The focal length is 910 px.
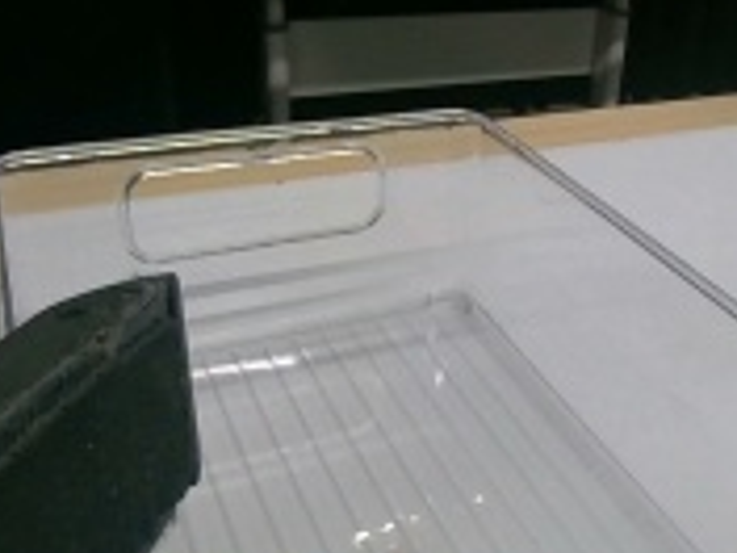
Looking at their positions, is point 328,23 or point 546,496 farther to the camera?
point 328,23

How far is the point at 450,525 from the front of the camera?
0.264 metres

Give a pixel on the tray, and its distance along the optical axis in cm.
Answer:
(508,437), 29.6 cm

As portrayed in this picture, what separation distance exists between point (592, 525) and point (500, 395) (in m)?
0.066

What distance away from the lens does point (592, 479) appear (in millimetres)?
278

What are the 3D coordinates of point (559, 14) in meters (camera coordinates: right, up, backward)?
(0.466, 0.642, -2.169)

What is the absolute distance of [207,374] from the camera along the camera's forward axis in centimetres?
33.4

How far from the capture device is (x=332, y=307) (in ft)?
1.213

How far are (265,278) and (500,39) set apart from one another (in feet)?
6.190

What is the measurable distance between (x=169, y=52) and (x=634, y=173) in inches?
46.33

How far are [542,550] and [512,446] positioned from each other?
45 mm

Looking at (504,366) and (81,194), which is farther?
(504,366)

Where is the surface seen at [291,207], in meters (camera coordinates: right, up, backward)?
(-0.034, 0.033, -0.449)

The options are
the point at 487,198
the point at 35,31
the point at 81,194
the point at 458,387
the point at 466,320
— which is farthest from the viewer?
the point at 35,31

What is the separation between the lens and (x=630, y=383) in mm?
322

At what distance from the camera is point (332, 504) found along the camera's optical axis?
27.5 centimetres

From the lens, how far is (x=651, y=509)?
26.7 cm

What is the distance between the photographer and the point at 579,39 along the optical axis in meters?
2.227
